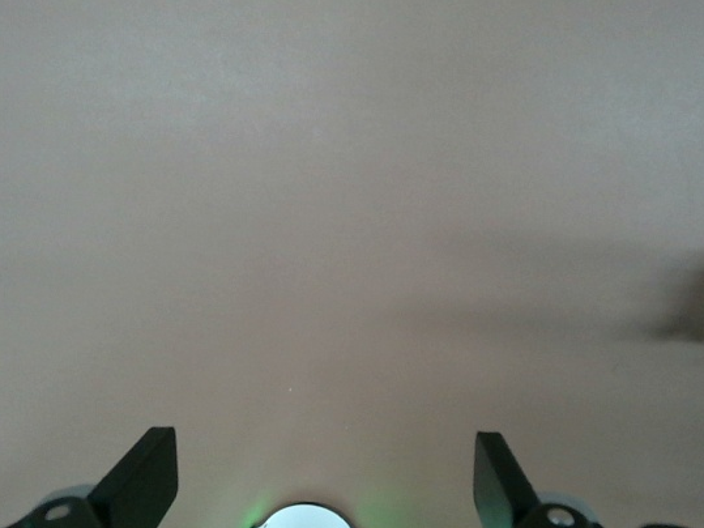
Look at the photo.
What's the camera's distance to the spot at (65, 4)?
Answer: Estimated at 57.4 centimeters.
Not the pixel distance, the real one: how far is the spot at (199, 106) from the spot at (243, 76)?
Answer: roughly 6.3 centimeters
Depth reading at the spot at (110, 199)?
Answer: Approximately 61.8 centimeters.
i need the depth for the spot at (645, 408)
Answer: Approximately 64.6 centimeters.
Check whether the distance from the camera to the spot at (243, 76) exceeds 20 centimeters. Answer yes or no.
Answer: yes
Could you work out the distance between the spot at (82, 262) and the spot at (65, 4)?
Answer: I'd say 29.7 centimeters.
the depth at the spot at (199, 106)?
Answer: I'd say 59.1 centimeters.
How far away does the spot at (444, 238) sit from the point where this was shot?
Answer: Roughly 60.8 centimeters.
